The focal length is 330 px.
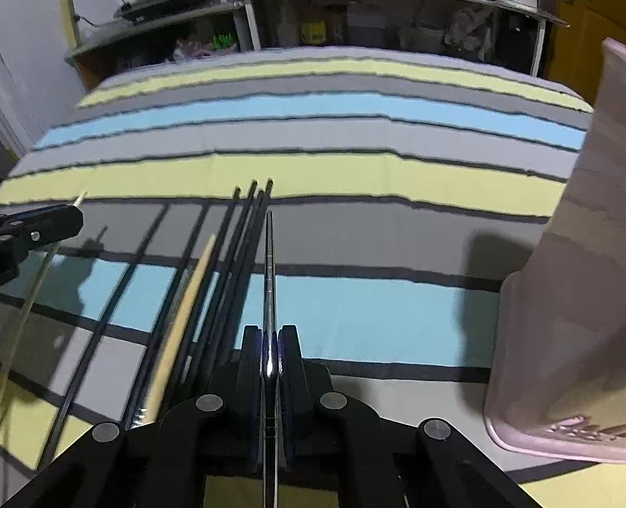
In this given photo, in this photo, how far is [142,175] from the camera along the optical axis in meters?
0.241

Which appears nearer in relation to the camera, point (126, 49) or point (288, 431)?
point (288, 431)

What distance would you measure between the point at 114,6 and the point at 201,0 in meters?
0.591

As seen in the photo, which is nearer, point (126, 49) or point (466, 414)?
point (466, 414)

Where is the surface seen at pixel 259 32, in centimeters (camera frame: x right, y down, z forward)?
(-15.3, -74.7, 93.5)

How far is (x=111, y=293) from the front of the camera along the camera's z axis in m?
0.175

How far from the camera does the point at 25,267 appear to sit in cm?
19.1

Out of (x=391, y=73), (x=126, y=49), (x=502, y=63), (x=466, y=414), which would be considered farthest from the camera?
(x=502, y=63)

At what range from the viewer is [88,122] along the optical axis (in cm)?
32.9

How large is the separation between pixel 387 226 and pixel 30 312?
24.6 cm

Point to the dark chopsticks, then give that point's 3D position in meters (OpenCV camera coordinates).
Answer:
(236, 258), at (-0.043, 0.003, 0.183)

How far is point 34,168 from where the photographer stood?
10.98 inches

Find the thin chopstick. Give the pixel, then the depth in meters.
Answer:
(269, 269), 0.149 meters

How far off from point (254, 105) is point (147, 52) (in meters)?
1.153

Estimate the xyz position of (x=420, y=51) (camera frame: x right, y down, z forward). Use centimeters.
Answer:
(46.9, -81.6, 113.5)

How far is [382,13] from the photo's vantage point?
1.077 meters

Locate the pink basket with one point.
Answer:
[594, 296]

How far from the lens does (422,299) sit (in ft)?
0.536

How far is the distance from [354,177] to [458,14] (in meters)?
1.304

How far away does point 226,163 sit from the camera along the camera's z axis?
240 mm
